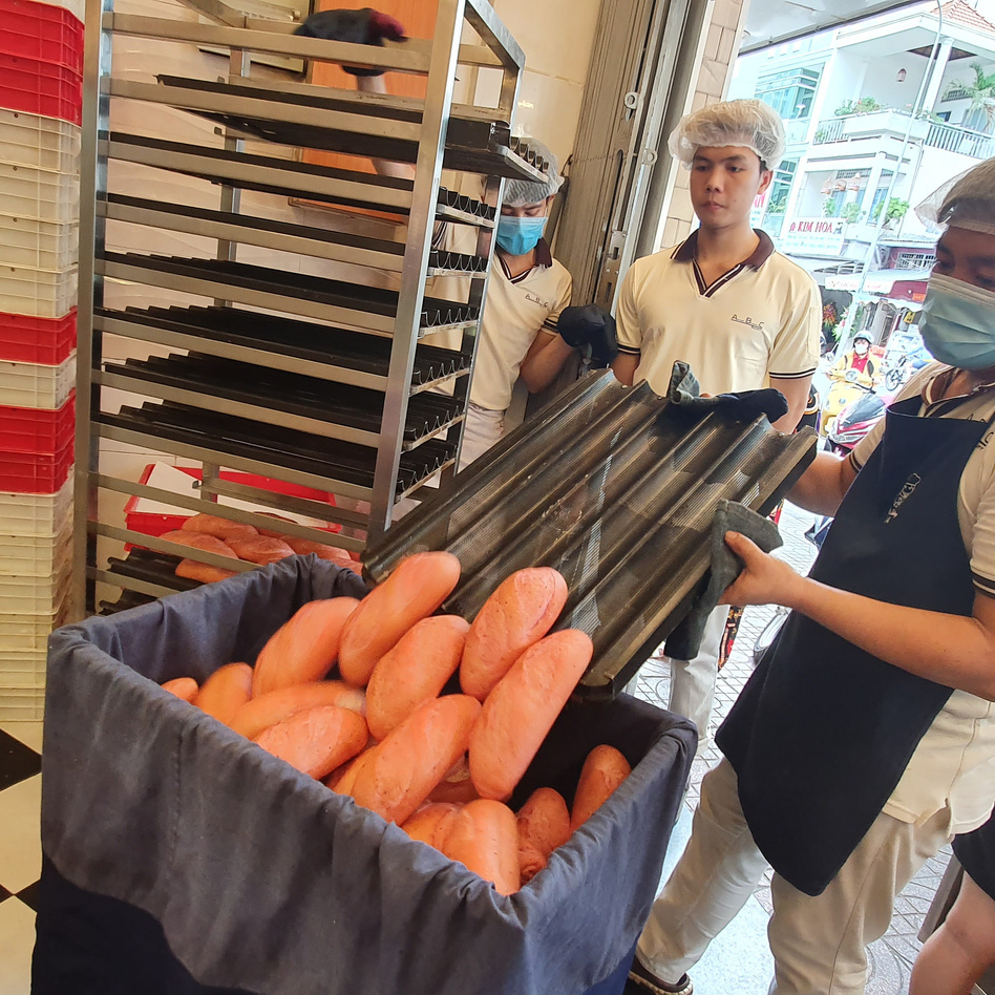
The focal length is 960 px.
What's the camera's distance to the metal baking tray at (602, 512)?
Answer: 97.5 centimetres
